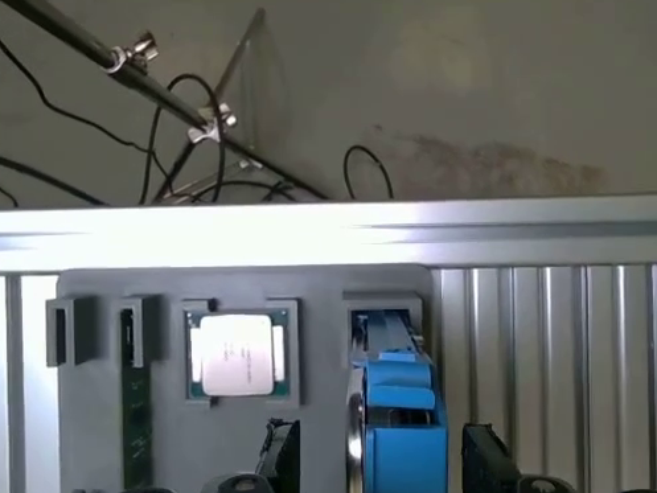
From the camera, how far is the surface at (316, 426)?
11.1 inches
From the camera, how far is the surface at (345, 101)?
44.6 inches
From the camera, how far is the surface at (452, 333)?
11.2 inches
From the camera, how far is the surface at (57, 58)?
46.4 inches
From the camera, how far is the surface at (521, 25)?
43.9 inches
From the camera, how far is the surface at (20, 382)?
11.8 inches
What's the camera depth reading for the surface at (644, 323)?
11.0 inches
